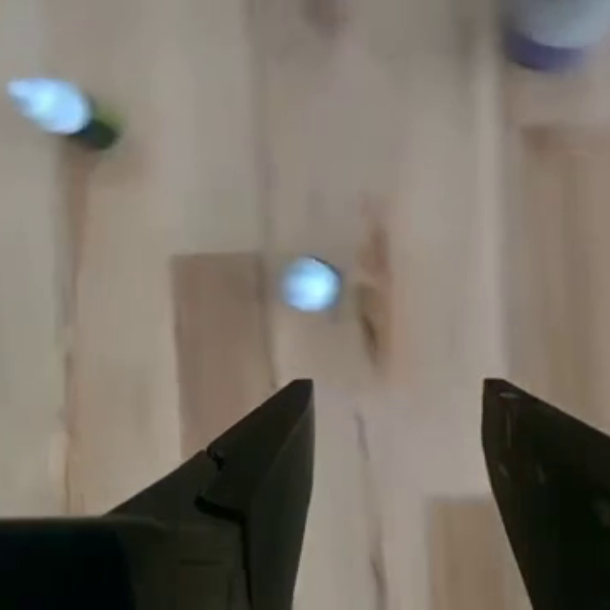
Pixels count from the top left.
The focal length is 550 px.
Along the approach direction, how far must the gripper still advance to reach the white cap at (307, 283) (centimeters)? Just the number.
7.6

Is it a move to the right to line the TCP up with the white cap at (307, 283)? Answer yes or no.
no

